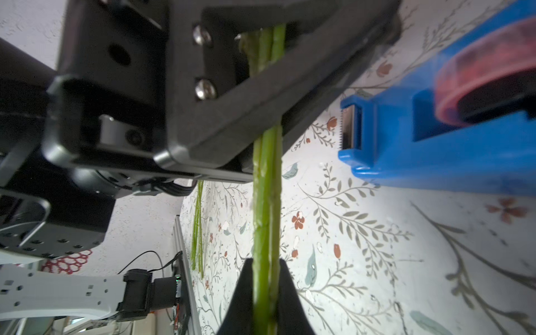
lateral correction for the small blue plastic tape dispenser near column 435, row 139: right
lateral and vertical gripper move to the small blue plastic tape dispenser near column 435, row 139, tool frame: 71 mm right, 61 mm up
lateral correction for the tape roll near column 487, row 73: right
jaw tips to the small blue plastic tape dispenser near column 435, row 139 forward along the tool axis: 14 mm
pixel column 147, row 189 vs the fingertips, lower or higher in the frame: higher
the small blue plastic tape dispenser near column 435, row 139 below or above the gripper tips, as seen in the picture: above
